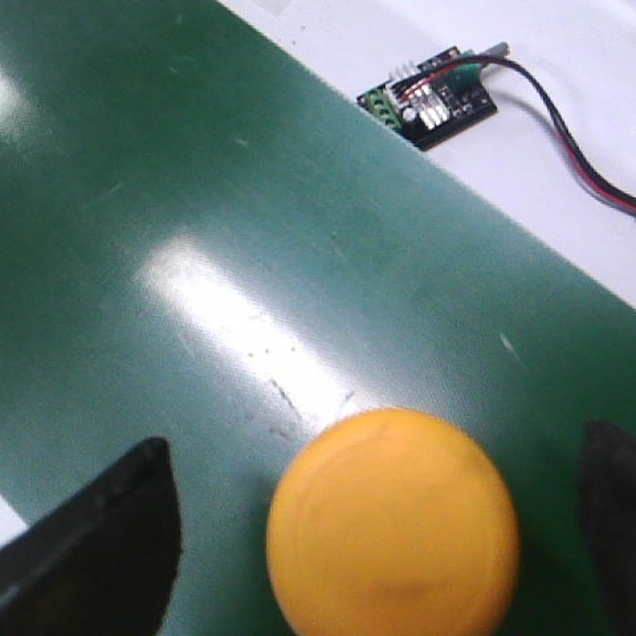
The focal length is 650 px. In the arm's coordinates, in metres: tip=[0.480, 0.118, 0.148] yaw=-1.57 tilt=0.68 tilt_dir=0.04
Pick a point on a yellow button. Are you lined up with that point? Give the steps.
Yellow button: pixel (394, 533)
Going straight down, the gripper lands at: (389, 484)
Offset right in the picture ≈ 0.001 m
Offset up in the picture ≈ -0.009 m
Picture right, in the arm's axes = (cos(yaw), sin(yaw)) = (cos(-1.57), sin(-1.57)) = (0.001, -1.000)
Picture up, in the arm's axes = (-sin(yaw), cos(yaw)) = (1.000, 0.001)
Move = offset right · picture right + offset up · picture up = 0.001 · (0.001, -1.000) + (-0.009) · (1.000, 0.001) = (-0.009, -0.001) m
New position = tip + move = (0.480, 0.118) + (-0.009, -0.001) = (0.471, 0.117) m
Length of the move = √((-0.009)² + (-0.001)²) = 0.009 m
Lined up (within 0.02 m)? 0.009 < 0.02, so yes
